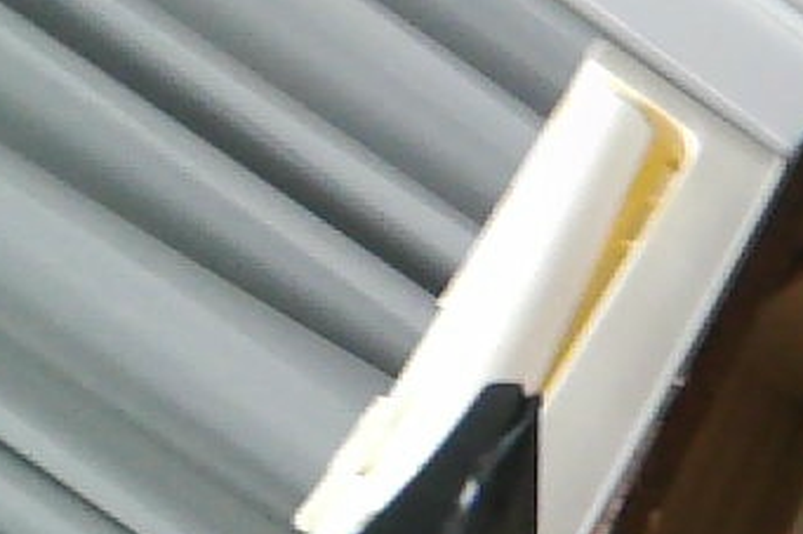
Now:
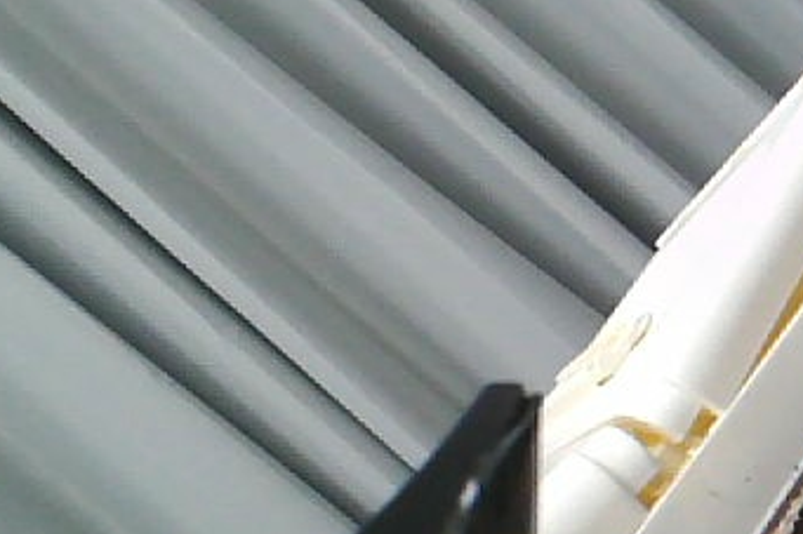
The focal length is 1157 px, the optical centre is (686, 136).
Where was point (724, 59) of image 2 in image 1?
[510, 99]
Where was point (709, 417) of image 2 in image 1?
hidden
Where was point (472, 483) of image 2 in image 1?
on the gripper
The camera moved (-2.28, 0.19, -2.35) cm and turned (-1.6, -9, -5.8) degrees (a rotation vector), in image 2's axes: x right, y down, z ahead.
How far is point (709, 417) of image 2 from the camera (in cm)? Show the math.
Match in image 1: hidden, so can't triangulate
Depth: about 32.9 cm
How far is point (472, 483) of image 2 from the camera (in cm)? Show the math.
Match in image 1: it moves with the camera, so can't triangulate
Depth: about 9.5 cm
